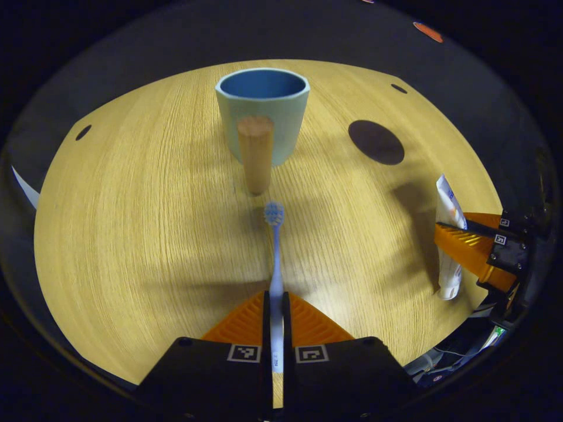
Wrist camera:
Looking through the camera, point (262, 194) is about 22.2 cm away.
The distance between the lens and point (310, 166) is 24.3 cm.
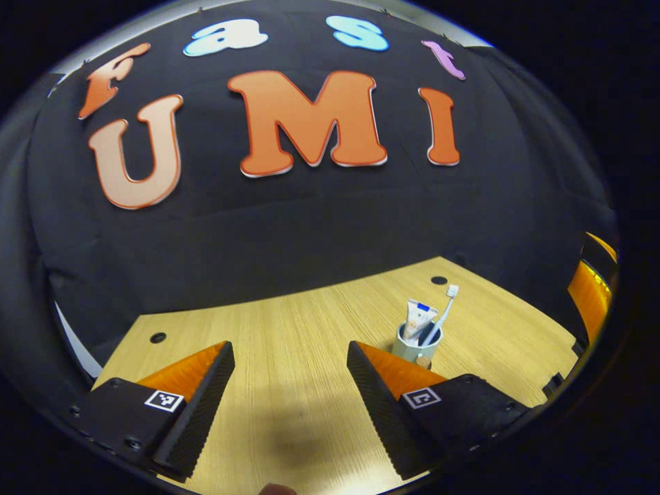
Looking through the camera, point (335, 245) is about 51.9 cm away.
The distance between the lens and point (404, 101) is 41.1 cm.
